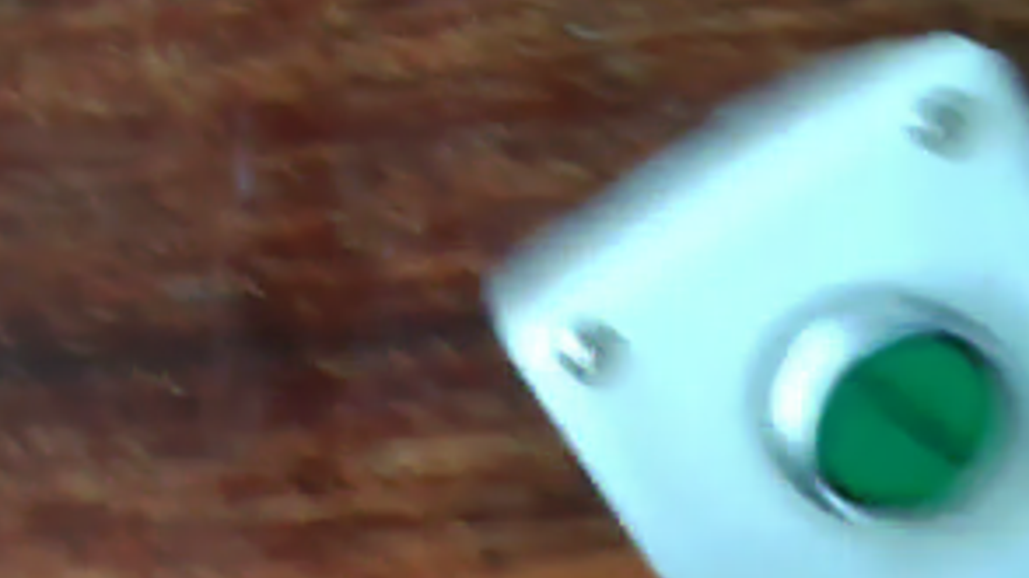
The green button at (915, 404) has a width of 2.0 centimetres.
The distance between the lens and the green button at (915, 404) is 19.2 centimetres.
